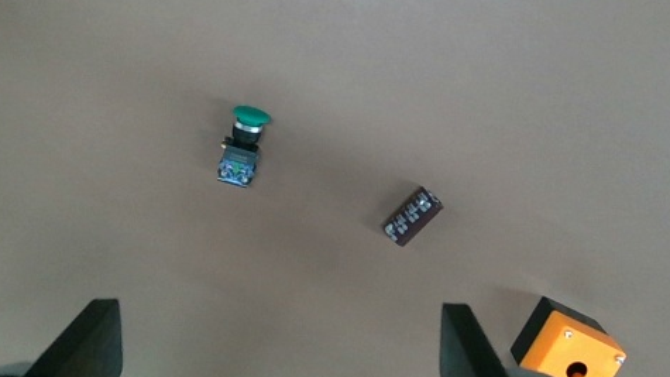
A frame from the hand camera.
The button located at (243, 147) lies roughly 401 mm from the fingertips.
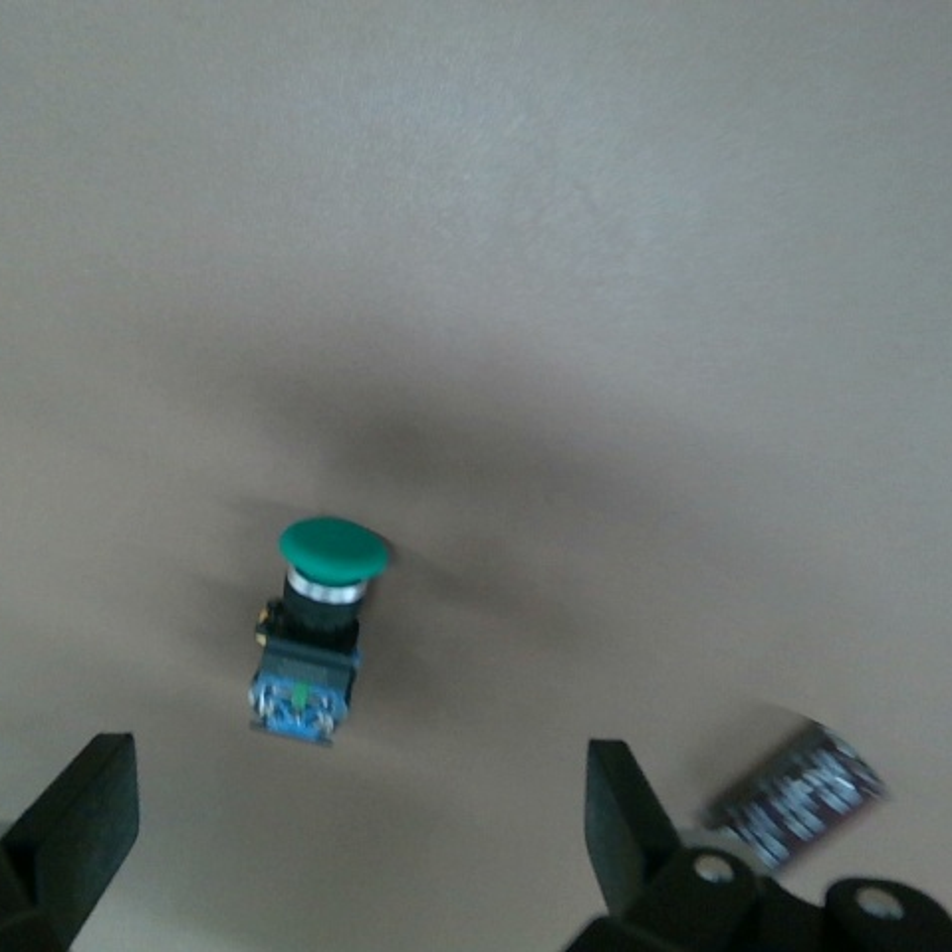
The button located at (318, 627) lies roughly 111 mm from the fingertips.
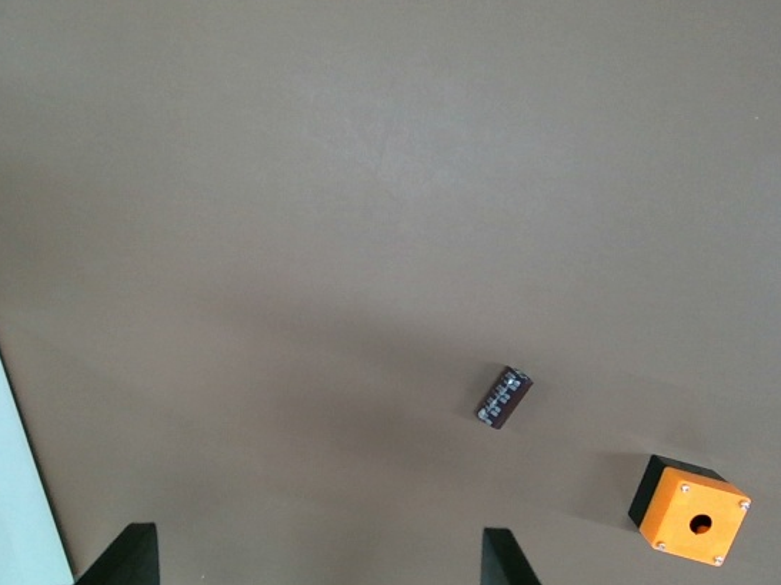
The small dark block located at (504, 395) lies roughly 424 mm from the fingertips.
